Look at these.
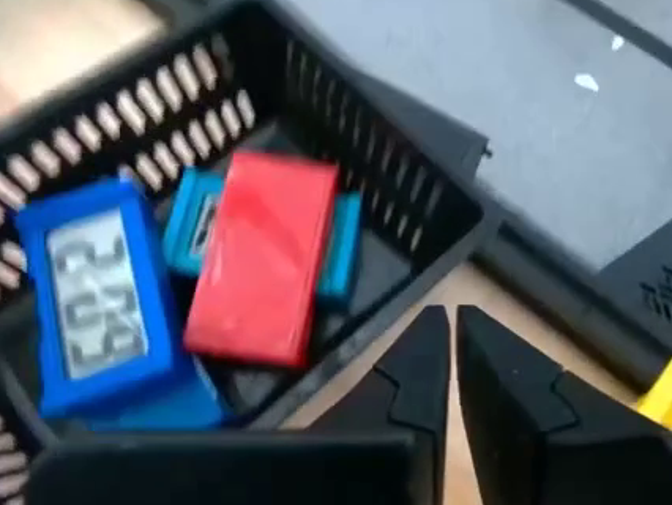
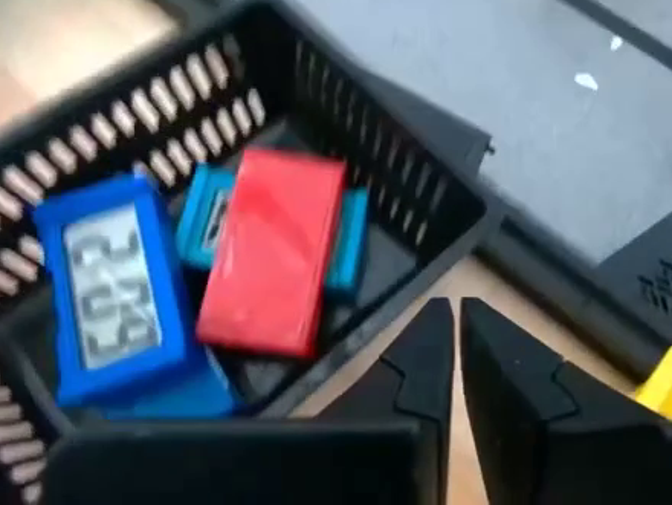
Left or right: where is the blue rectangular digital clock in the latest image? left
